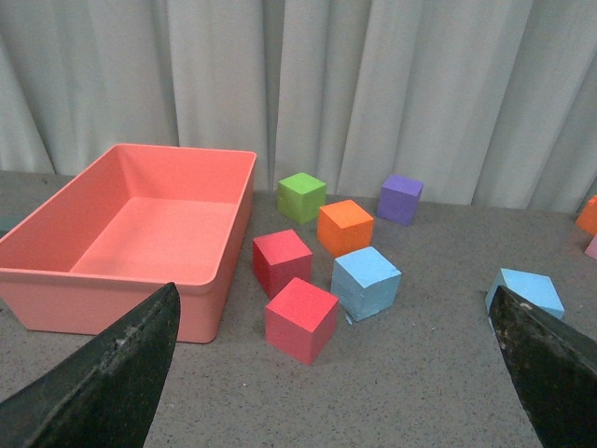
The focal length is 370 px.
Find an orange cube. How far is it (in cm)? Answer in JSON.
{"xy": [345, 226], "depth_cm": 53.3}
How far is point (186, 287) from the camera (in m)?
0.356
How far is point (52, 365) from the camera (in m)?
0.389
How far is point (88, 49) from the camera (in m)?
0.630
